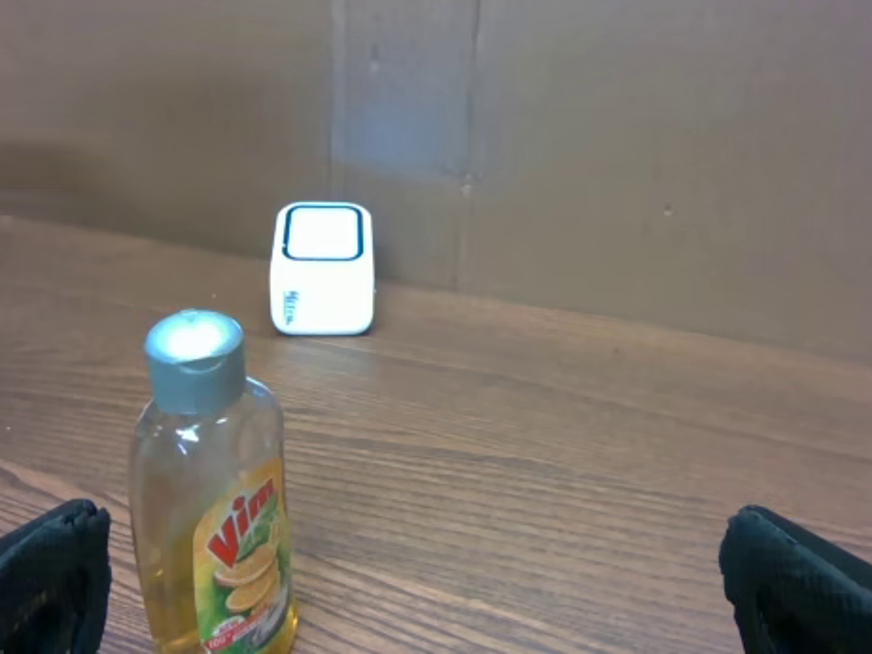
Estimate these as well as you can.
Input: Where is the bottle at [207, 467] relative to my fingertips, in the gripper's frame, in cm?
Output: It's 7.9 cm to the left, 6.7 cm down and 9.9 cm forward.
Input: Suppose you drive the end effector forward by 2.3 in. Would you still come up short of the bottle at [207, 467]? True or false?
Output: true
